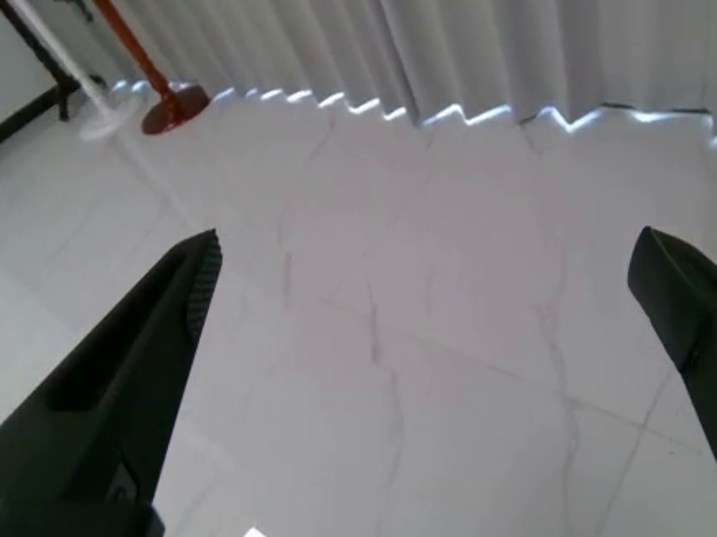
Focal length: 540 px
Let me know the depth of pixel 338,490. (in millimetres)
1081 mm.
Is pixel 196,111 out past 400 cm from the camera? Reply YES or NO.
NO.
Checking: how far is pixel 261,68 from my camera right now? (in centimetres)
226.6 cm.
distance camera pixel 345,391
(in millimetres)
1236 mm.
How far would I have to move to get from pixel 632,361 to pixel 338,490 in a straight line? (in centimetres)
63.7 cm.
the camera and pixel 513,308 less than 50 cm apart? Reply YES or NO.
NO.
